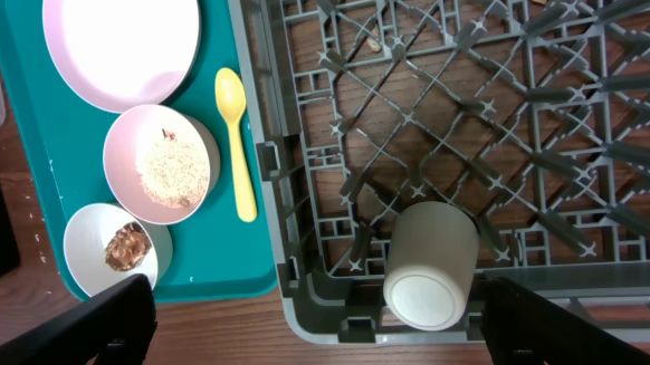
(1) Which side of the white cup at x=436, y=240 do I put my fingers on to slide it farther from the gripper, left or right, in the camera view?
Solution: Left.
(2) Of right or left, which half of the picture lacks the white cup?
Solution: Left.
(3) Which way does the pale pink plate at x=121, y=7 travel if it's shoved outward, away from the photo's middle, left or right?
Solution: Left.
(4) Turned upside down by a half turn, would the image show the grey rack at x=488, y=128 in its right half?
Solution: No.
